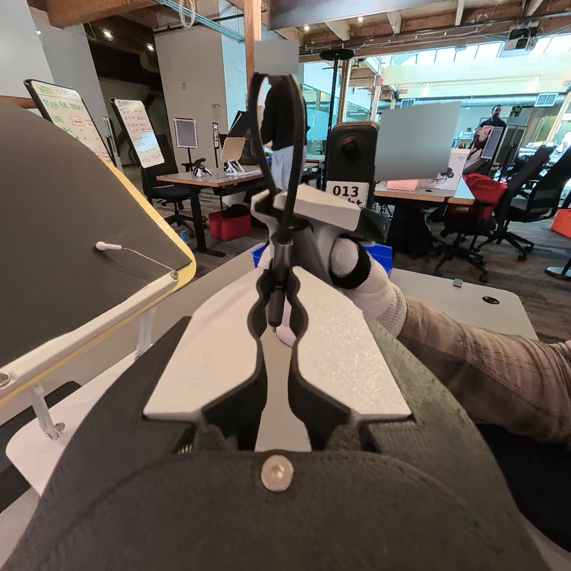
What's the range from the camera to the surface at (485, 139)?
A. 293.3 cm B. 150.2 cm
A
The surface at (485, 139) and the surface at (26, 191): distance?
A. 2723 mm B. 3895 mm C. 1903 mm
B
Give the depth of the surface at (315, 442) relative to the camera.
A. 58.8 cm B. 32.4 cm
B
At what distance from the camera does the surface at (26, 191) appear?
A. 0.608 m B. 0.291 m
B
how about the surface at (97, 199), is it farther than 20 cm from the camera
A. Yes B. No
A
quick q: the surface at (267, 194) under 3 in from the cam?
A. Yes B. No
B
